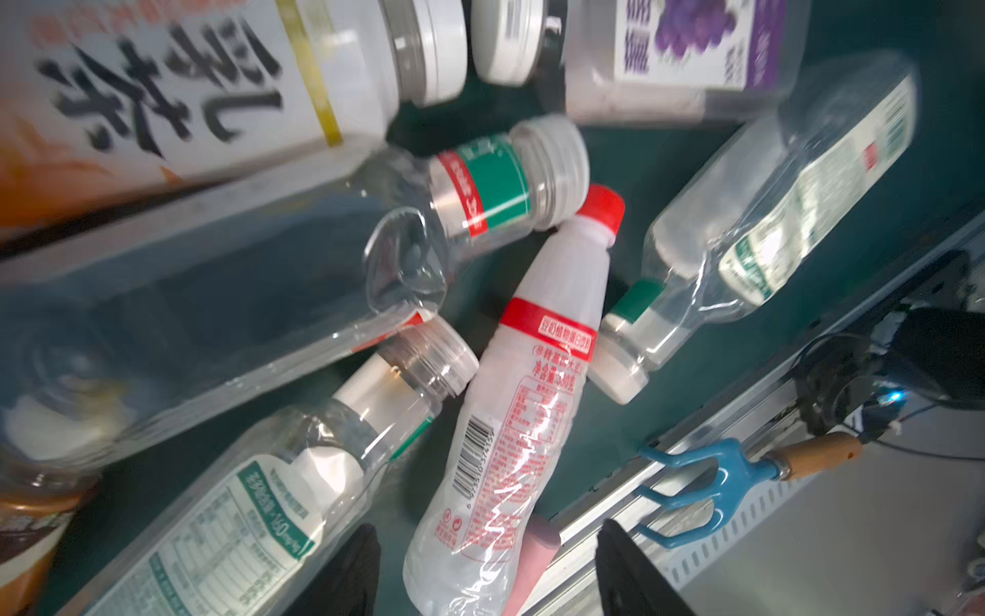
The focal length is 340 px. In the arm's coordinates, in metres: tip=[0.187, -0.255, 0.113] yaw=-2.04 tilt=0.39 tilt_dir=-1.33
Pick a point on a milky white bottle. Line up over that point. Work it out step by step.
Milky white bottle: pixel (525, 392)
Where the gripper would land: (439, 421)
Gap right in the image ≈ 0.036 m
Gap up in the image ≈ 0.013 m
Image right, in the arm's axes = (cos(yaw), sin(yaw)) = (cos(-2.04), sin(-2.04)) = (-0.452, -0.892)
Image up, in the arm's axes = (-sin(yaw), cos(yaw)) = (0.892, -0.452)
Move = gap right * image right + gap up * image up = 0.036 * (-0.452, -0.892) + 0.013 * (0.892, -0.452) = (-0.005, -0.038) m
Goal = tip + move = (0.187, -0.255) + (-0.005, -0.038) = (0.182, -0.293) m
Distance to move = sqrt((-0.005)^2 + (-0.038)^2) = 0.038 m
Lined up already (within 0.02 m)? 0.038 >= 0.02, so no
